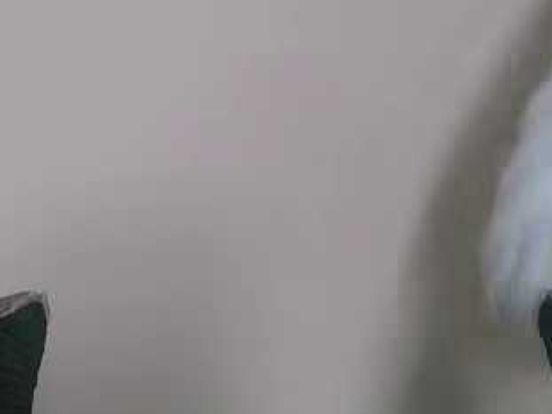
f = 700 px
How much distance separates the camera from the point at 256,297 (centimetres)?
Around 13.7 centimetres.
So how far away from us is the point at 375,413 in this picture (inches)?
The point at 375,413 sits about 4.9 inches away.
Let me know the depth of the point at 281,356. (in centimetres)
The camera is 13.3 centimetres from the point at 281,356.
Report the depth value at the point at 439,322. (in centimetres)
12.3 centimetres from the camera.
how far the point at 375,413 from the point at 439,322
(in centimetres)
Around 2.0 centimetres, point to point.
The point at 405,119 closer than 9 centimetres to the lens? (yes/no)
no
